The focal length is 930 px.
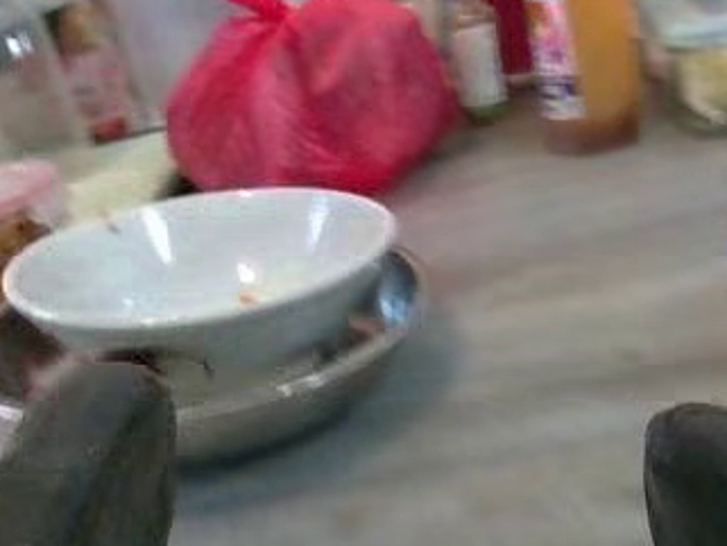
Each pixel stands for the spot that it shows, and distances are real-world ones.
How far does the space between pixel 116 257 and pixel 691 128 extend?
315 mm

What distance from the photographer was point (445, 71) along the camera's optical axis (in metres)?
0.56

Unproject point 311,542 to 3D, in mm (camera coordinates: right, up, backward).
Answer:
(-16, -80, -268)

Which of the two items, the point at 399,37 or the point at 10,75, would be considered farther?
the point at 10,75

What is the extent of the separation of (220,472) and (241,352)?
0.164 feet

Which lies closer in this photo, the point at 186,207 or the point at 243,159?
the point at 186,207

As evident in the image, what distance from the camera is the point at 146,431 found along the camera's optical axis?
0.09m

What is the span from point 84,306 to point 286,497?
0.12 metres

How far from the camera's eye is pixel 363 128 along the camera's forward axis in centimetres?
51.1

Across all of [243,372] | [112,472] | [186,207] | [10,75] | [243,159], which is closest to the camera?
[112,472]

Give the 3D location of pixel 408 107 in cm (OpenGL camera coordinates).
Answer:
(2.5, 9.1, -52.3)

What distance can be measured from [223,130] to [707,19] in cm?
26.2

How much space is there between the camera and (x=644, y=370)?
0.31m

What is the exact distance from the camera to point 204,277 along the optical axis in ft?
1.25

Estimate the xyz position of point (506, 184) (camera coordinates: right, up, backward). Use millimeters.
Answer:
(77, 47, -507)

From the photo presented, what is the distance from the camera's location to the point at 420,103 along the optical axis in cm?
53.1

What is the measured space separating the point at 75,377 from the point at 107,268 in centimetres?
29.4

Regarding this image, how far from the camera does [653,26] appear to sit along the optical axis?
50.4 centimetres

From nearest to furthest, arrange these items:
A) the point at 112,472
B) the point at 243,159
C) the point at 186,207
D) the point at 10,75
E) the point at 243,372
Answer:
the point at 112,472 → the point at 243,372 → the point at 186,207 → the point at 243,159 → the point at 10,75

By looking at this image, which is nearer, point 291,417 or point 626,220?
point 291,417

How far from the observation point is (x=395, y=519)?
0.27m

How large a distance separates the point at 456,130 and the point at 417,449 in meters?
0.35

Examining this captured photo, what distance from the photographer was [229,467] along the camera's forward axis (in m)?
0.32
